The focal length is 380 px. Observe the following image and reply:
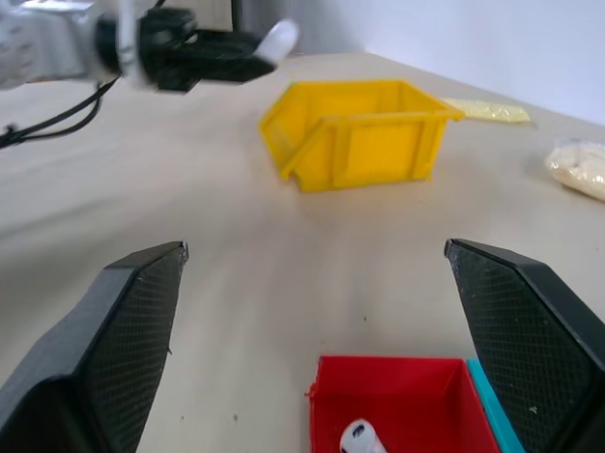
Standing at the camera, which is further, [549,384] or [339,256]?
[339,256]

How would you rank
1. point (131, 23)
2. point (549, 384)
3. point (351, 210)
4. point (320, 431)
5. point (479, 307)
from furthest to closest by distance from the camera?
point (351, 210) > point (131, 23) > point (320, 431) > point (479, 307) > point (549, 384)

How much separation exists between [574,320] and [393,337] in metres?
0.187

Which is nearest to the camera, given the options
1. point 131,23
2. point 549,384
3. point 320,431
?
point 549,384

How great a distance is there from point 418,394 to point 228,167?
0.999ft

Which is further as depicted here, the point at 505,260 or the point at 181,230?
the point at 181,230

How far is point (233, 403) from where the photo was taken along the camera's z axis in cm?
20.2

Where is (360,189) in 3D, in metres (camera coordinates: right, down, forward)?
(0.061, -0.038, 0.396)

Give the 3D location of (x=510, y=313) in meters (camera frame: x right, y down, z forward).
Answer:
(0.041, 0.017, 0.074)

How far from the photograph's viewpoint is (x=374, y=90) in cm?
46.4

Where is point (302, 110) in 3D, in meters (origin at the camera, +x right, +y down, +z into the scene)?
(-0.001, -0.137, 0.446)

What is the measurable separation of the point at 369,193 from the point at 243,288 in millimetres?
179

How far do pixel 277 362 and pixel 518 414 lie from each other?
16.7 cm

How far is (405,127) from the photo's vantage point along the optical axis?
1.211 feet

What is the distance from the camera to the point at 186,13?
28.4 centimetres

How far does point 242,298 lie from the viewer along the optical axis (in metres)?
0.263

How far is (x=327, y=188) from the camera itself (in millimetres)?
389

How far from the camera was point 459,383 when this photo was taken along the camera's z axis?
0.631 feet

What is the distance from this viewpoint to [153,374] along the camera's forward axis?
0.076 meters

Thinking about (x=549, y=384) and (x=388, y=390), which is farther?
(x=388, y=390)

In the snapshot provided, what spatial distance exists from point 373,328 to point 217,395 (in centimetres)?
10.3

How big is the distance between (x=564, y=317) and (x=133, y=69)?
1.026 feet

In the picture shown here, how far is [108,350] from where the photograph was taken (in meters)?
0.060
